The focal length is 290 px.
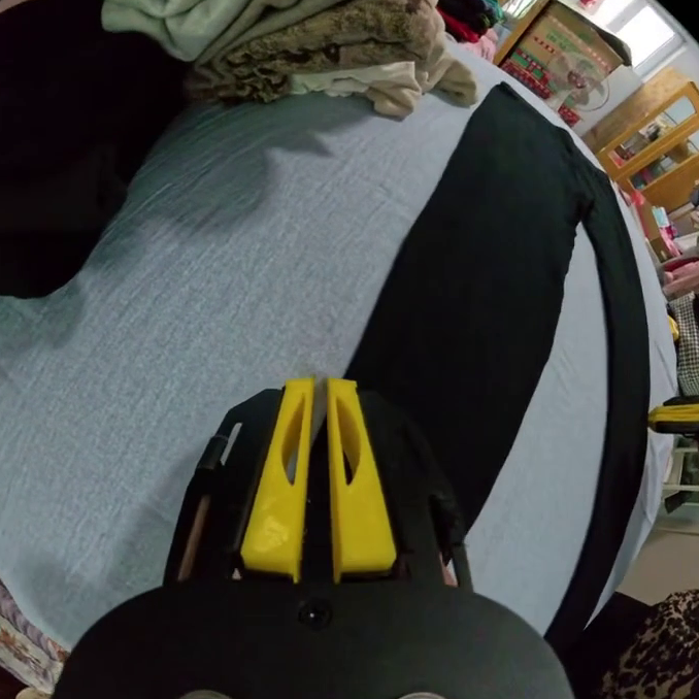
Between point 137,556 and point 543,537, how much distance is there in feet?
1.468

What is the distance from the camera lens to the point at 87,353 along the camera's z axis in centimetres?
17.5

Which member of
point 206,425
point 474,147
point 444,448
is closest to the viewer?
point 206,425

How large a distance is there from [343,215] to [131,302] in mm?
213

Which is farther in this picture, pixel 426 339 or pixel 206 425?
pixel 426 339

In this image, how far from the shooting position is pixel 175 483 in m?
0.177

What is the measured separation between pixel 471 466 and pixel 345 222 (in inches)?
10.66

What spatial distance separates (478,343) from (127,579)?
39.7 cm

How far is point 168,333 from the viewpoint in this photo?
0.202 m

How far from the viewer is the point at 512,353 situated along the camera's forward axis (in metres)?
0.306

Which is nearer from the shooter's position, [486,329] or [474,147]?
[486,329]

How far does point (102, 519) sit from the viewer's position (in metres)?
0.148

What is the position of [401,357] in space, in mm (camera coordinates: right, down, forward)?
(47, 6, 259)

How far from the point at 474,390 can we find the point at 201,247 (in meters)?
0.291

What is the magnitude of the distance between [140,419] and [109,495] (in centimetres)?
6.9

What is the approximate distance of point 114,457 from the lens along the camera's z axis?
0.541 feet

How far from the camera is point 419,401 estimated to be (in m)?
0.256

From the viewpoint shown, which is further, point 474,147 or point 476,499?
point 474,147

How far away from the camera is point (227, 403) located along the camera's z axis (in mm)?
204

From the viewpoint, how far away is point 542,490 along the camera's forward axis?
0.287m

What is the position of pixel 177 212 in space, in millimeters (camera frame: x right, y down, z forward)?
(-155, -134, 228)

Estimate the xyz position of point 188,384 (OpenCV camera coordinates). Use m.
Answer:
(-0.122, 0.024, 0.198)

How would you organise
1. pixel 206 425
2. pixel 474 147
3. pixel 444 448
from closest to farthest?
pixel 206 425, pixel 444 448, pixel 474 147
